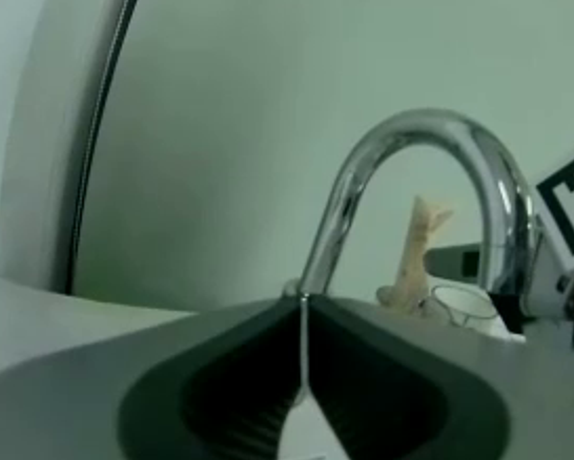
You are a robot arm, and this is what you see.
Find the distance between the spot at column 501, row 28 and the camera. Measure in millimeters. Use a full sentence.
The spot at column 501, row 28 appears at a camera distance of 475 millimeters.
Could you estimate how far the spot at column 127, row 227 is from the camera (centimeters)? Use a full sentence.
From the lens, the spot at column 127, row 227 is about 38.9 centimeters away.
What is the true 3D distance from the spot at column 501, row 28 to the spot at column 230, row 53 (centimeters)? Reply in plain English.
Straight-line distance, the spot at column 501, row 28 to the spot at column 230, row 53: 56.1 centimeters.
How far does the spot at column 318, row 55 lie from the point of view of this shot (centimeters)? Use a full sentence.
Relative to the camera, the spot at column 318, row 55 sits at a depth of 39.0 centimeters.
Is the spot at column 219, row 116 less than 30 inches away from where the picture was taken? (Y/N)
Y.
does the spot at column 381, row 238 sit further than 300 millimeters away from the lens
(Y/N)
Y.
